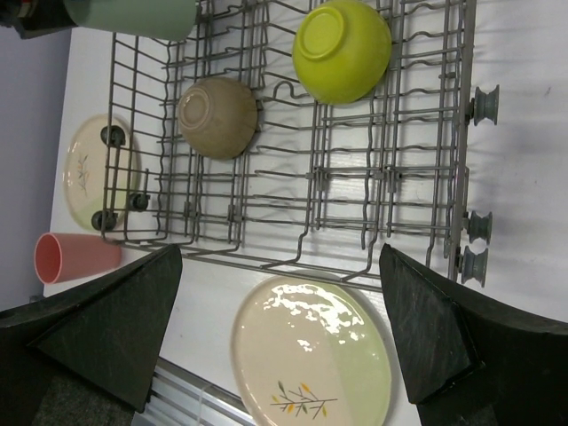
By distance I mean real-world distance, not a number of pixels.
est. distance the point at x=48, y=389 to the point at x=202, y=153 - 0.413 m
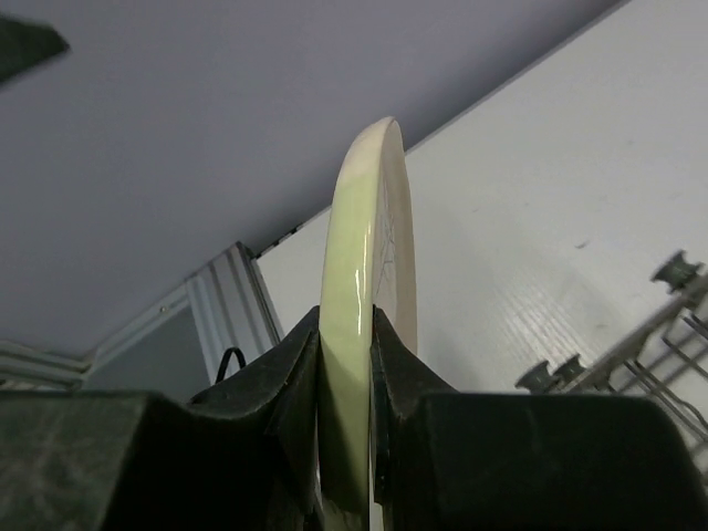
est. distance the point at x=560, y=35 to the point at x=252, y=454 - 0.650 m
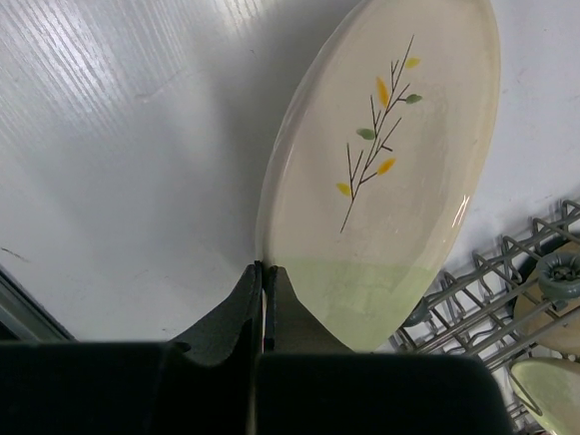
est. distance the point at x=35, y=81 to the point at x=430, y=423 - 0.231 m
